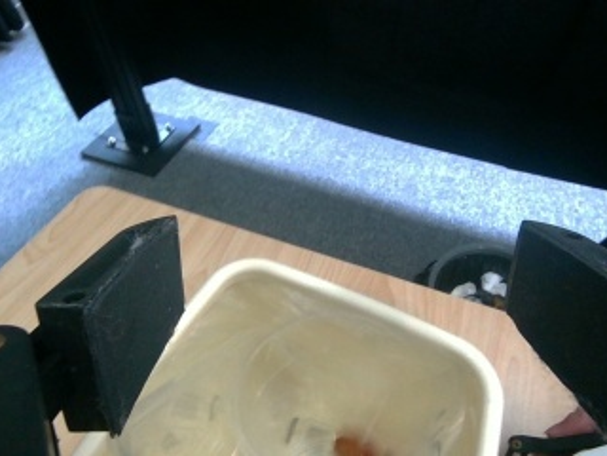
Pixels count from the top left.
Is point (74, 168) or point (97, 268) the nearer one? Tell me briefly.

Looking at point (74, 168) and point (97, 268), what sits nearer the lens is point (97, 268).

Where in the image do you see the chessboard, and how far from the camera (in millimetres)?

I can't find the chessboard in this picture.

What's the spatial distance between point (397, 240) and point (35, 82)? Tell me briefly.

Straight-line distance, point (397, 240) to point (35, 82): 1612 mm.

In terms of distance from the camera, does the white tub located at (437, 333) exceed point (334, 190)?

no

